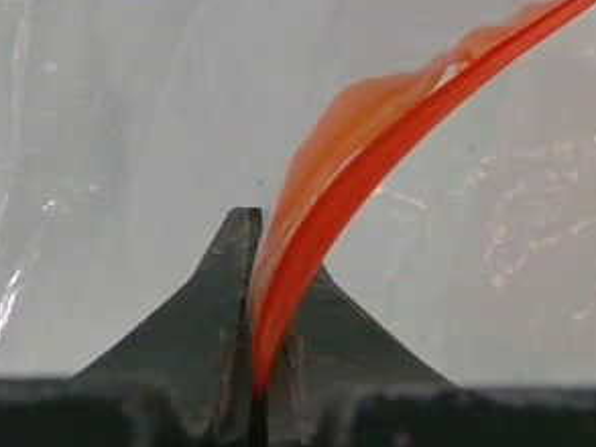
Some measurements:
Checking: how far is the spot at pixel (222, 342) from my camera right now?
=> 9.2 cm
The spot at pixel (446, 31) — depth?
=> 28.8 cm
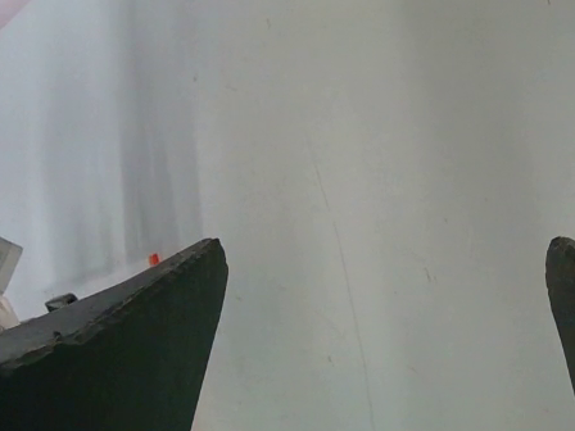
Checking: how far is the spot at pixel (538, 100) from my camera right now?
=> 30.1 cm
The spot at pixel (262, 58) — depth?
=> 47.6 cm
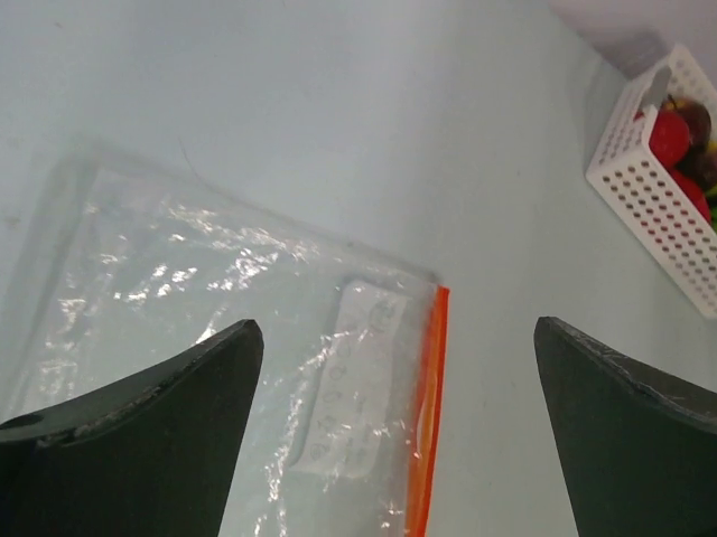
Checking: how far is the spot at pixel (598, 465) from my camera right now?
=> 9.6 cm
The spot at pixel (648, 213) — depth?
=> 51.2 cm
